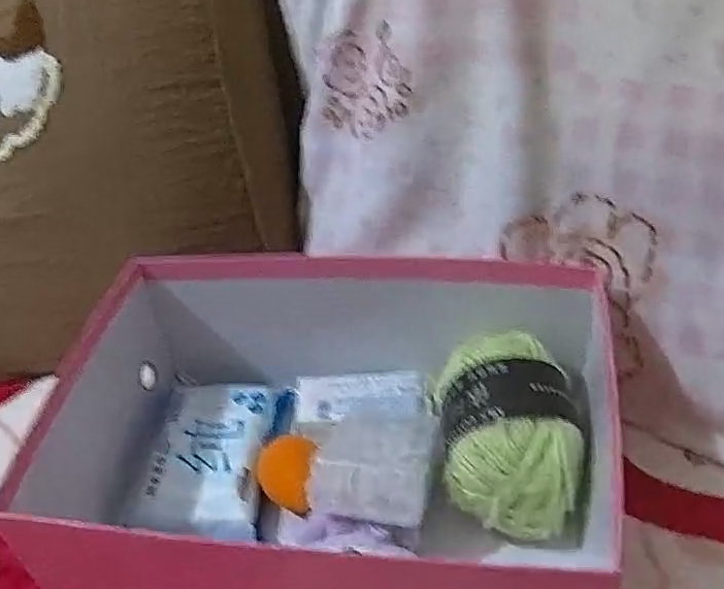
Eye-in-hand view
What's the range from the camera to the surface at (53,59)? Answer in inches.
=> 19.5 in
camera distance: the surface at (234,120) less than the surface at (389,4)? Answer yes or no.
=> No
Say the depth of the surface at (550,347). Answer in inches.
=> 18.0 in
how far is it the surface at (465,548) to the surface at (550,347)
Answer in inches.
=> 5.2 in
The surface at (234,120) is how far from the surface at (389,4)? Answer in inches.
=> 5.2 in
